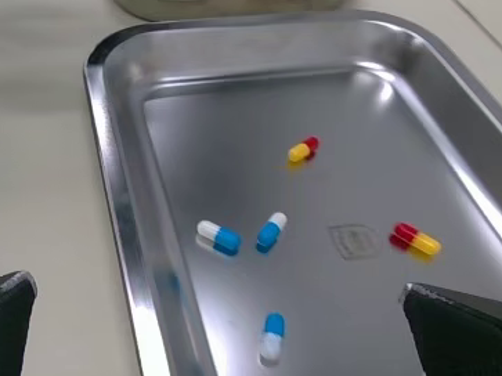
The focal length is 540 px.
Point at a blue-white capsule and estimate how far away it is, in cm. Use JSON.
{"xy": [224, 239], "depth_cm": 23.8}
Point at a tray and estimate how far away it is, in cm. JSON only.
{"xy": [202, 105], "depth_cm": 29.6}
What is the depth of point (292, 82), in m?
0.312
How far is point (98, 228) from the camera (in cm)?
24.3
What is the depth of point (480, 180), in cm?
27.1
